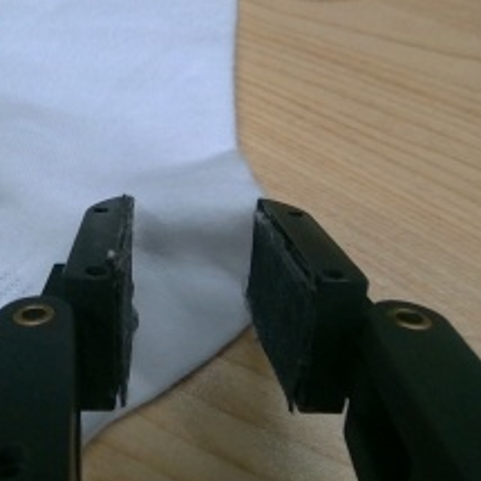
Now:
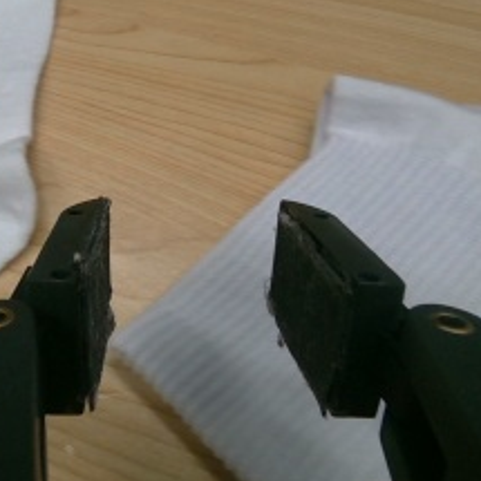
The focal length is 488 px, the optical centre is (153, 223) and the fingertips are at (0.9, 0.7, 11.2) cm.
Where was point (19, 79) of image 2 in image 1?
[208, 58]
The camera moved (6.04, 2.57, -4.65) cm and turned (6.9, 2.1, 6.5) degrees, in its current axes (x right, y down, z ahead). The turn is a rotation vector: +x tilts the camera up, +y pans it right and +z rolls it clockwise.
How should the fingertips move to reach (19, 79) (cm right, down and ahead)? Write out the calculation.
In image 1: (208, 58)
Lens distortion: small
With the camera's turn undone = (208, 58) rotated by (-6.9, -2.1, -6.5) degrees = (173, 118)
Parallax in x = 173 - 19 = 154 px
Pixels from centre = 173 - 153 = 20 px
Depth = (focal length · move right - pixels from centre · move ahead) / parallax = (488 · 6.04 - 20 · (-4.65)) / 154 = (2947.52 - (-93)) / 154 = 3040.52 / 154 = 19.7 cm
Right of the camera = (x - centre x) · depth / focal length = (19 - 153) · 19.7 / 488 = -5.4 cm
Down from the camera = (y - centre y) · depth / focal length = (79 - 223) · 19.7 / 488 = -5.8 cm
Offset = (right, down, depth) - fingertips = (-5.4, -5.8, 19.7) - (0.9, 0.7, 11.2) = (-6.3, -6.5, 8.5) cm
Would closing now pinch that exact spot? no
